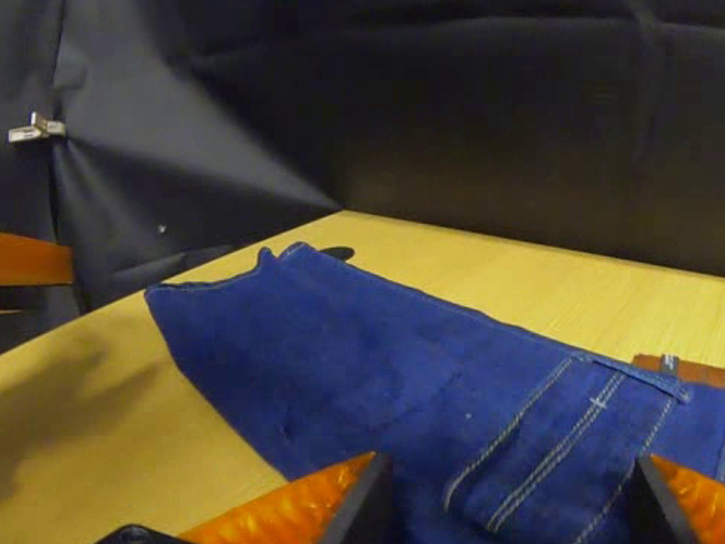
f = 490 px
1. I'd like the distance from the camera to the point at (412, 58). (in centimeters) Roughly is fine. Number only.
45
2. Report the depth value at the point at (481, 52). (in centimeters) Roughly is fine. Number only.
40
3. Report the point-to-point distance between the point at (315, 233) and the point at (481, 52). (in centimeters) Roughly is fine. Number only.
40
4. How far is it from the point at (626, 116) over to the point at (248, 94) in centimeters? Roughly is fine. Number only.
54
